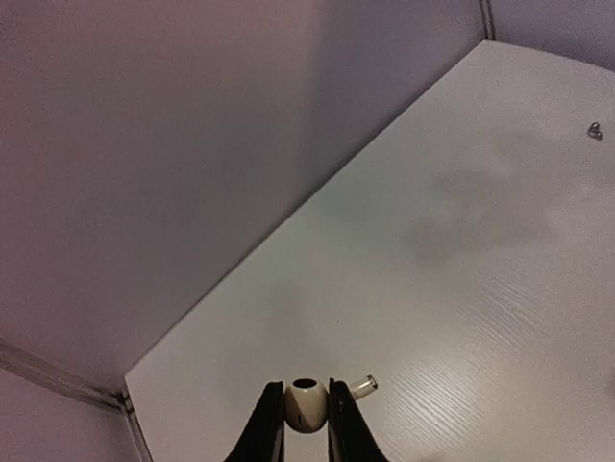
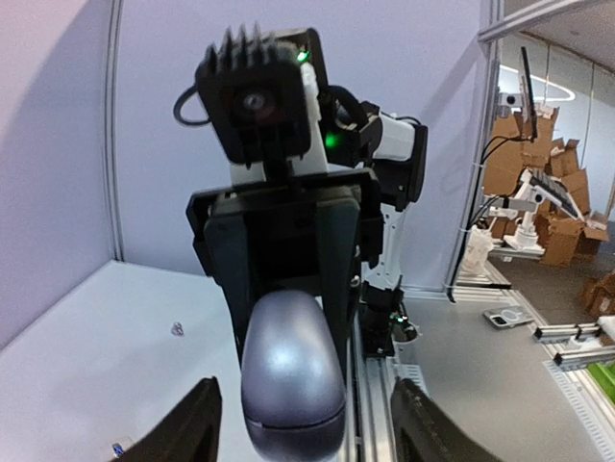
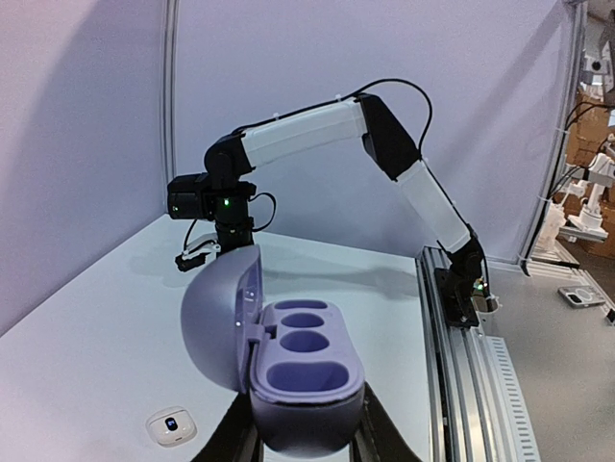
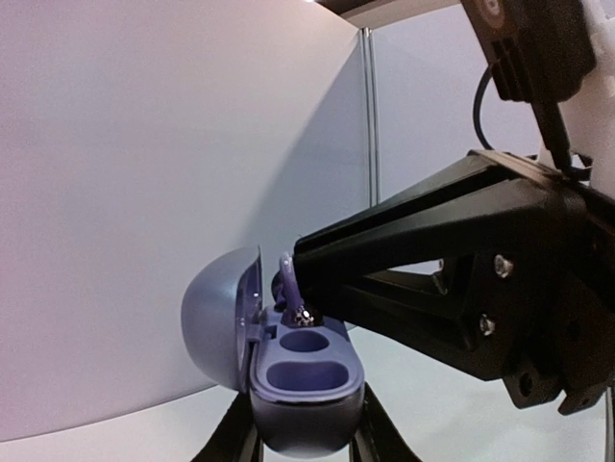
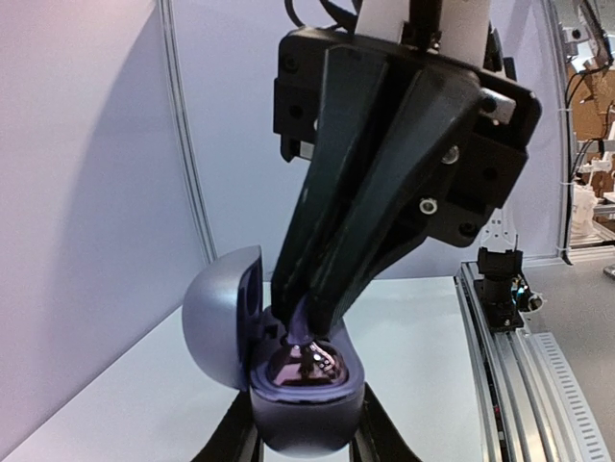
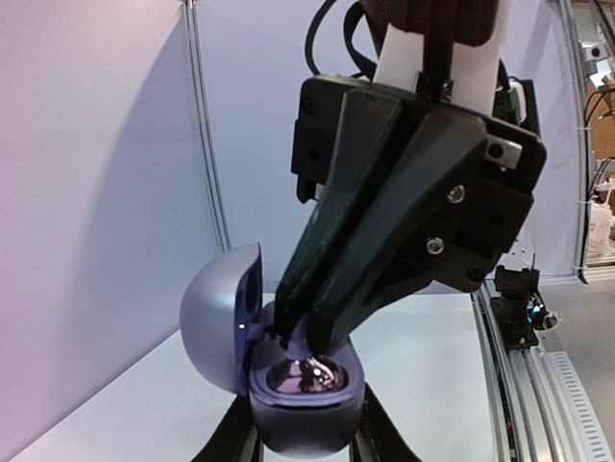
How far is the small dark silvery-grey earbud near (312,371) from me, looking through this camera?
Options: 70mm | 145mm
70mm
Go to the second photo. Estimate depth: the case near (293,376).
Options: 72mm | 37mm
72mm
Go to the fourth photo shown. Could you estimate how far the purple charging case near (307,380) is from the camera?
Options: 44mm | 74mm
74mm
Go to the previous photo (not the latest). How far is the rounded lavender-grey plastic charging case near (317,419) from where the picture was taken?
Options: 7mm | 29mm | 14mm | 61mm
61mm
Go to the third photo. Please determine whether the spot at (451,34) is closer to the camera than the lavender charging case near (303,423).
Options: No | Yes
No
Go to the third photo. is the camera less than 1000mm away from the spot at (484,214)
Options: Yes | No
Yes
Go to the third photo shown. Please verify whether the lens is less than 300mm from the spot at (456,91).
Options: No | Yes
No
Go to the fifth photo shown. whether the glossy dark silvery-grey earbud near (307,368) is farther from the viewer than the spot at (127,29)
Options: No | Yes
No
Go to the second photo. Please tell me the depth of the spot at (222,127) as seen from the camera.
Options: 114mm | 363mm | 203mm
114mm
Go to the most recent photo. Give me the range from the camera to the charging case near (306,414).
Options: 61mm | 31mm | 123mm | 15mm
61mm
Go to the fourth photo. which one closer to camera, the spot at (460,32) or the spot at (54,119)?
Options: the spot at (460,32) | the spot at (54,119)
the spot at (54,119)
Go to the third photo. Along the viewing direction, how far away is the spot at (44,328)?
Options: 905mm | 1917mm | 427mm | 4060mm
427mm
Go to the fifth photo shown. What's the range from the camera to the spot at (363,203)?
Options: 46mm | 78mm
78mm
